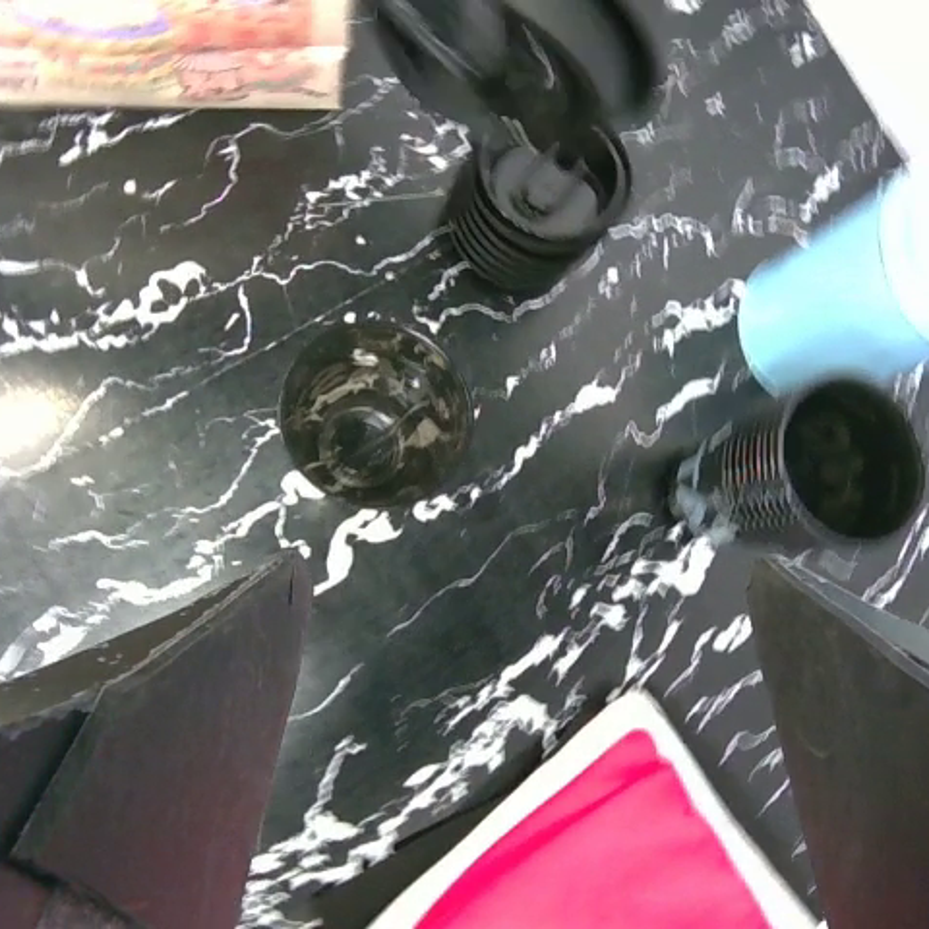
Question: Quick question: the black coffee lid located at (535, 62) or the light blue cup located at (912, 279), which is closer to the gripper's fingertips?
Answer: black coffee lid

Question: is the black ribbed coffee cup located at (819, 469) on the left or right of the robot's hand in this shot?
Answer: right

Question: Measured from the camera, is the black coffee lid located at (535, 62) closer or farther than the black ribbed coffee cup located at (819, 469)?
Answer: closer

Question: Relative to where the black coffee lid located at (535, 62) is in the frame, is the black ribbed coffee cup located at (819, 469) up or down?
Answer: down

